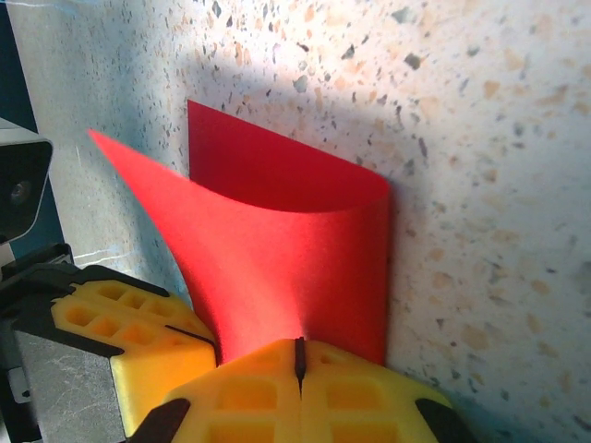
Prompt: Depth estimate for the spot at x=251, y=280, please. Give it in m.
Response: 0.112

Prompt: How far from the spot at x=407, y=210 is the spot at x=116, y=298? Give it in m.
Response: 0.142

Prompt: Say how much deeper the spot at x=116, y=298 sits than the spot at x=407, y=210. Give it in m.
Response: 0.096

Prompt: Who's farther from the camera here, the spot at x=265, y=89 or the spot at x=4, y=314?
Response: spot at x=4, y=314

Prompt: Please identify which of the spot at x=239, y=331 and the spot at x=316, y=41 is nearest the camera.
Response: spot at x=316, y=41

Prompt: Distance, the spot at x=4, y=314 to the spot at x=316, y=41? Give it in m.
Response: 0.141

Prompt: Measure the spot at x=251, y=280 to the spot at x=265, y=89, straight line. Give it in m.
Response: 0.056

